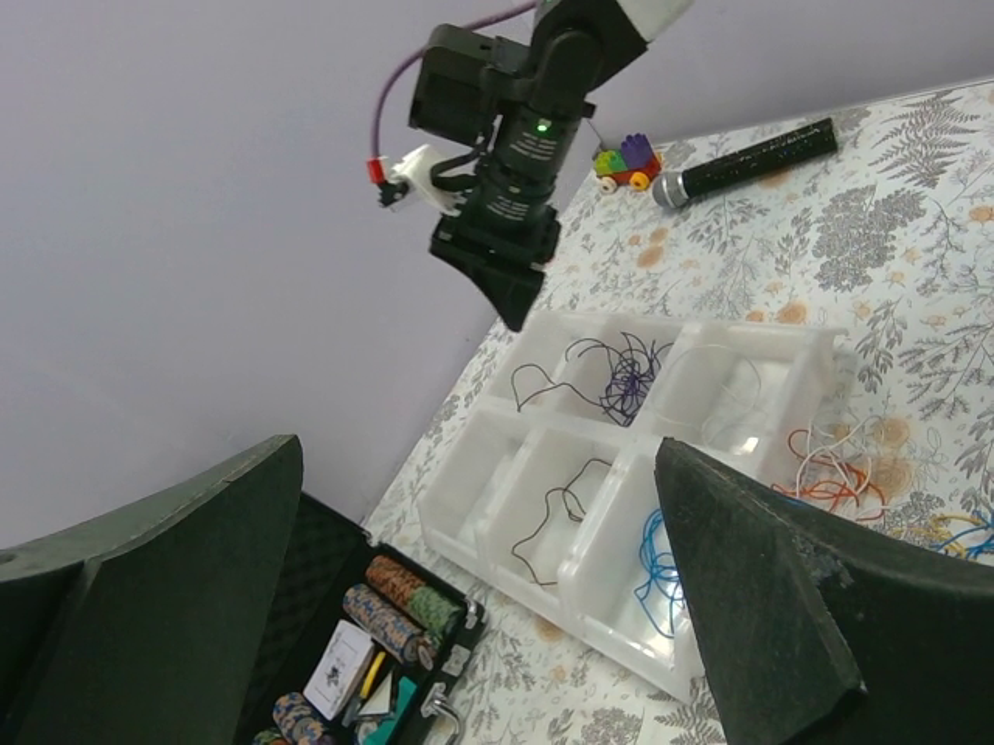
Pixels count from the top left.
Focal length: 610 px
What is the fingertip distance to the white tray at pixel (598, 550)? Tell me briefly.

Around 0.43 metres, I'd say.

